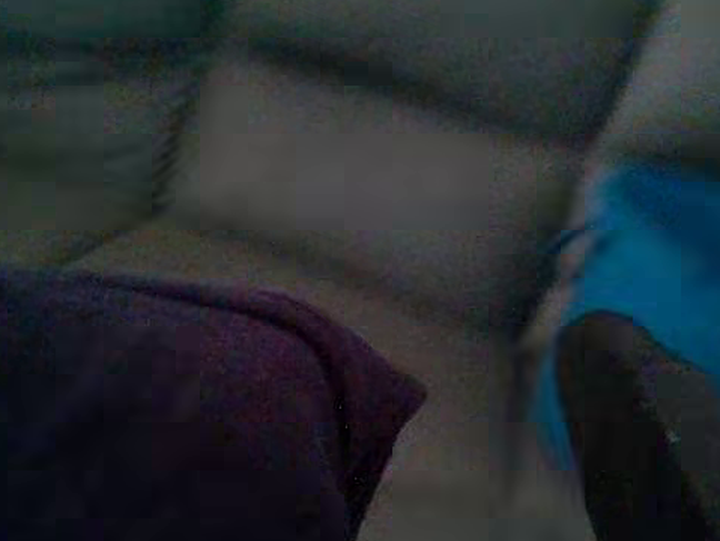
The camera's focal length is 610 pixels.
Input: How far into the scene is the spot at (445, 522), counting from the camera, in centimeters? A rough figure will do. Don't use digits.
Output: forty-seven centimetres
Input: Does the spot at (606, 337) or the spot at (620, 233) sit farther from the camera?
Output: the spot at (620, 233)
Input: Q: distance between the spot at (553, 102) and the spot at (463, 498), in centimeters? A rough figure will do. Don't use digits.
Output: forty-four centimetres
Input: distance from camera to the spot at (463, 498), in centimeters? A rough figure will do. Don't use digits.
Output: forty-nine centimetres
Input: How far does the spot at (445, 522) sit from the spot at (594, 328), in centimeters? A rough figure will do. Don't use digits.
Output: forty-two centimetres
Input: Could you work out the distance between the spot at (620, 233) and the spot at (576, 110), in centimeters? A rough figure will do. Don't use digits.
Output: twenty-seven centimetres
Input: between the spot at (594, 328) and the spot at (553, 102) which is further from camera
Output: the spot at (553, 102)
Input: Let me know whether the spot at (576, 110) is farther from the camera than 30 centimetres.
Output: yes
